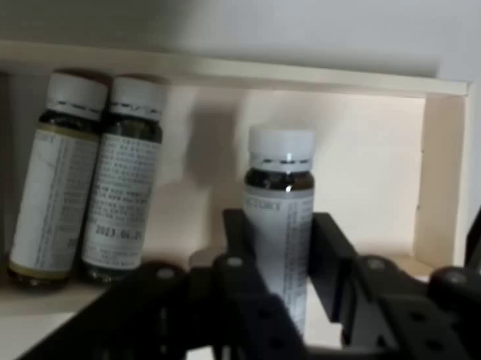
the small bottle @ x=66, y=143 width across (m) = 0.023
